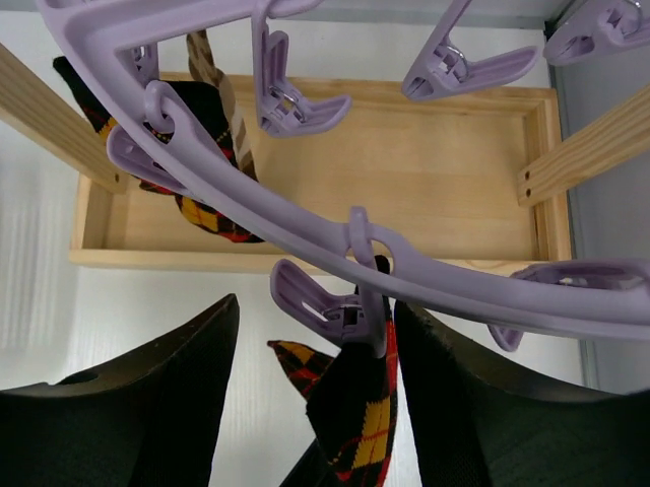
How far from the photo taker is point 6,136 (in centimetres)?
50.8

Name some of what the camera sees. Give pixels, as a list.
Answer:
- hanger [477,285]
- clip [325,309]

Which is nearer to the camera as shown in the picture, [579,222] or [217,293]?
[217,293]

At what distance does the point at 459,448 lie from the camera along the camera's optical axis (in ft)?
0.262

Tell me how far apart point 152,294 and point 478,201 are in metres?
0.424

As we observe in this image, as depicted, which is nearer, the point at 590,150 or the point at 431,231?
the point at 590,150

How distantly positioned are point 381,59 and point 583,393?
22.33 inches

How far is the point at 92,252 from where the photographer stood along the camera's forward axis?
434mm

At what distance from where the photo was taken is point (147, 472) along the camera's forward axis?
71 mm

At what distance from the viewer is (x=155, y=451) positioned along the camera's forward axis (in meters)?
0.073

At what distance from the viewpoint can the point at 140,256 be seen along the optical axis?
43.6cm

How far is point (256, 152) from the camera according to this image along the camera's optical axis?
512 mm

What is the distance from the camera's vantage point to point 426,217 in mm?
506

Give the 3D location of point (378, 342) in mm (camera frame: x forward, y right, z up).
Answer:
(136, 18, -33)

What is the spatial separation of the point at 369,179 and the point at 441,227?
11.1cm

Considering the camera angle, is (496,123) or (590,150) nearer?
(590,150)

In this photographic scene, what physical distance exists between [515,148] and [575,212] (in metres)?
0.125

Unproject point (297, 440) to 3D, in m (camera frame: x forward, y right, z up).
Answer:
(0.454, -0.032, -0.223)
